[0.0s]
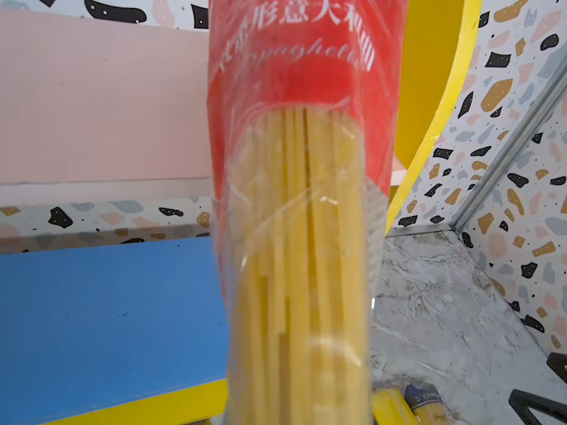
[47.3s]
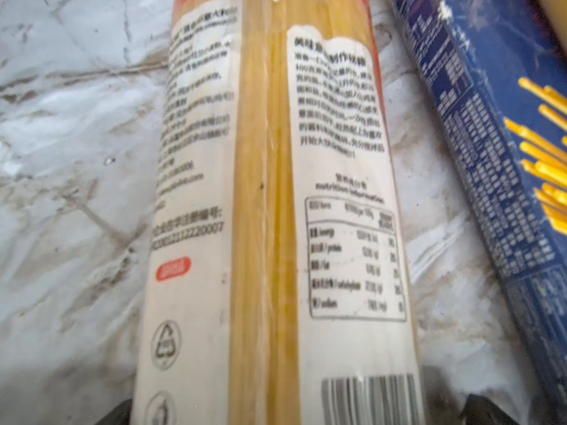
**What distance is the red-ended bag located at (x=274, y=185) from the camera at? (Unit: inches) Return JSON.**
{"value_in": 3.3}

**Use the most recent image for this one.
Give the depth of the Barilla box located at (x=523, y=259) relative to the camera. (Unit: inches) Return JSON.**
{"value_in": 3.6}

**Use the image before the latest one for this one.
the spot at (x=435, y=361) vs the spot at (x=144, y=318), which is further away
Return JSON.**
{"value": "spot at (x=435, y=361)"}

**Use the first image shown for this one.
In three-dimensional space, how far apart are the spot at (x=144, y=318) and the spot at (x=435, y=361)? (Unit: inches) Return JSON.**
{"value_in": 19.6}

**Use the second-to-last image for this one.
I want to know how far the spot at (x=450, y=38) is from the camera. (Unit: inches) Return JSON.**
{"value_in": 6.8}

